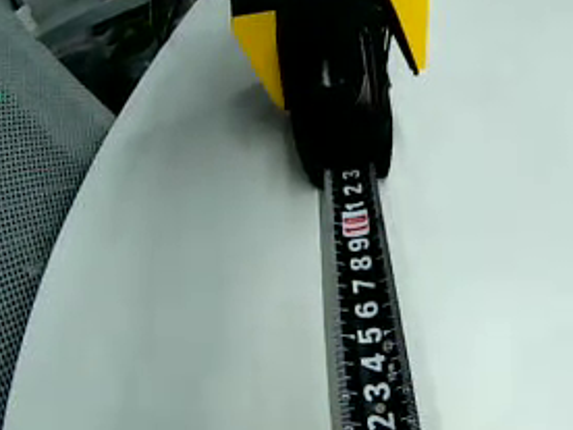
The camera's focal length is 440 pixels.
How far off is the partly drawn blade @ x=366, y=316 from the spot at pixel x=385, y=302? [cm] approximately 0.9 centimeters
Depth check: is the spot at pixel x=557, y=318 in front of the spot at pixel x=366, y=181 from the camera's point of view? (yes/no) yes
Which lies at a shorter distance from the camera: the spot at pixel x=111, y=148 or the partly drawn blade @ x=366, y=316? the partly drawn blade @ x=366, y=316
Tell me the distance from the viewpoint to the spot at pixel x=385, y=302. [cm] approximately 14.9 centimeters
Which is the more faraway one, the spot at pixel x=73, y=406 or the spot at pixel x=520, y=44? the spot at pixel x=520, y=44
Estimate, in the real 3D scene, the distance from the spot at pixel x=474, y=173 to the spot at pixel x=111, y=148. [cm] approximately 24.5 centimeters
